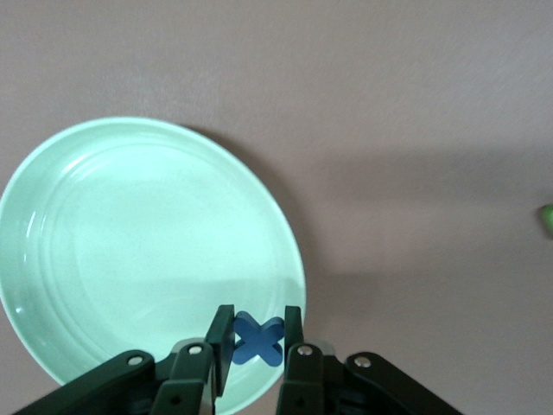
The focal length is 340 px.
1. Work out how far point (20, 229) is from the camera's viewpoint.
21.5 centimetres.
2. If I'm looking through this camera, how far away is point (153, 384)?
10.8 centimetres.
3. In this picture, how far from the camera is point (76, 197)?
21.9 centimetres.
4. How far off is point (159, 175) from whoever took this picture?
20.9 centimetres.
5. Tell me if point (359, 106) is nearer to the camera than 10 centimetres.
No.
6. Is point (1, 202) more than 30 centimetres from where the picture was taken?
No.
